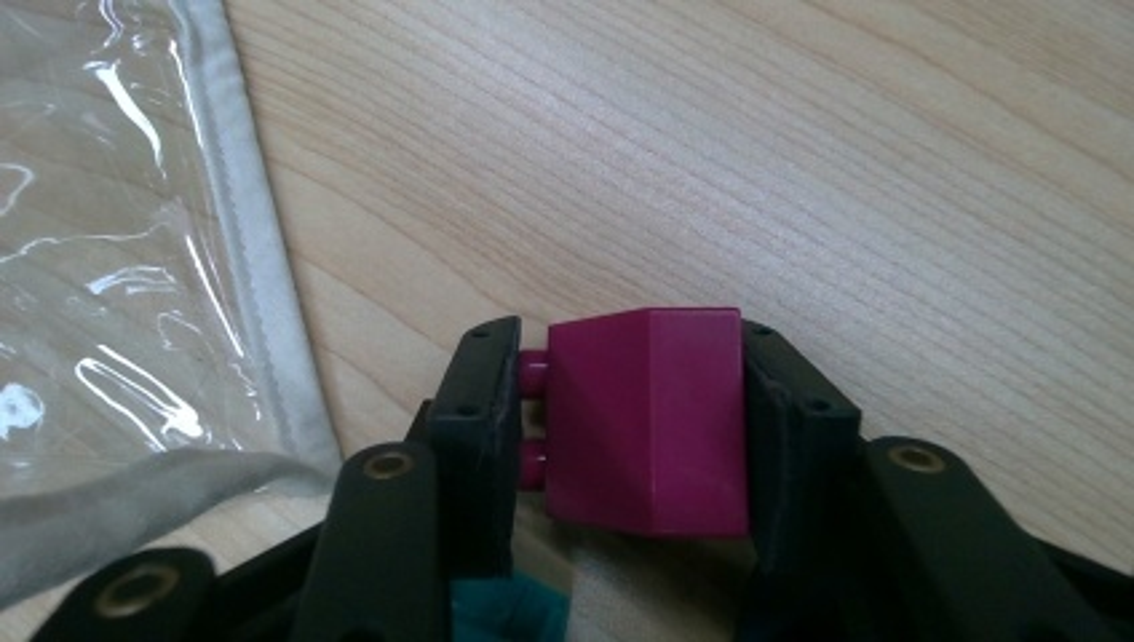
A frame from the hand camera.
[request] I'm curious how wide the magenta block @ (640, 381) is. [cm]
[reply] 2.8
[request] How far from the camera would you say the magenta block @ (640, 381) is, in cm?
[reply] 7.7
